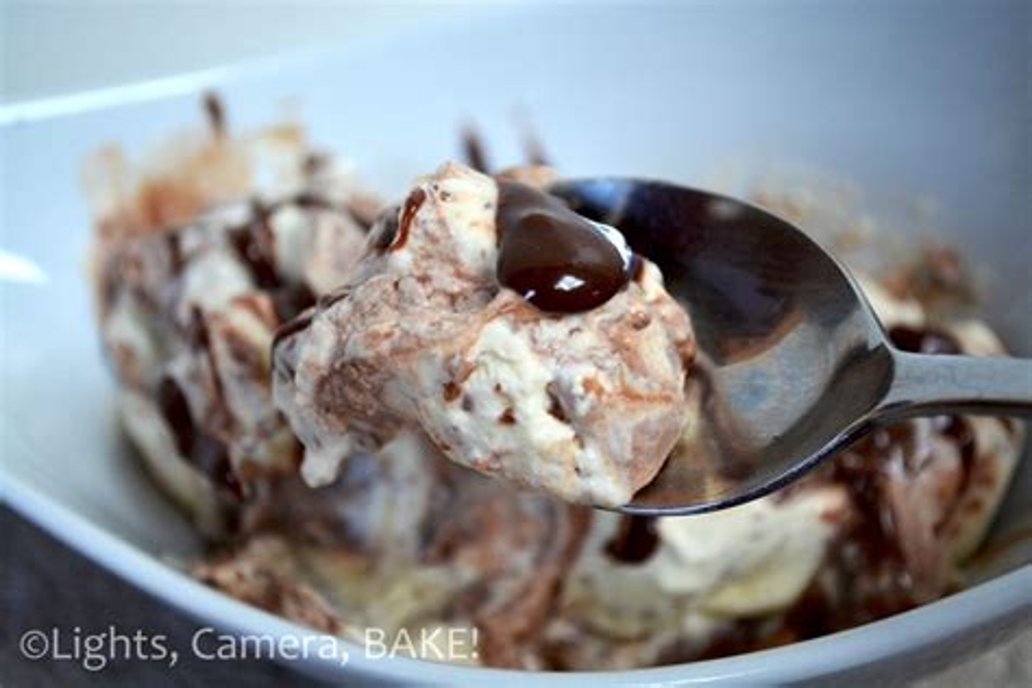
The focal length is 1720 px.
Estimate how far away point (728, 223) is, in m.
0.223
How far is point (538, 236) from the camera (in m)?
0.191
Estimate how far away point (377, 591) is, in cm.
24.0
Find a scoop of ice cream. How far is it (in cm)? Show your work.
Pixel: (493, 347)
Opposite edges: (292, 325), (684, 369)
Span in pixels = √((684 − 292)² + (369 − 325)²) = 394 px
Real span ≈ 4.4 cm
Depth = focal length × real span / span in pixels = 1720 × 4.4 / 394 = 19.2 cm
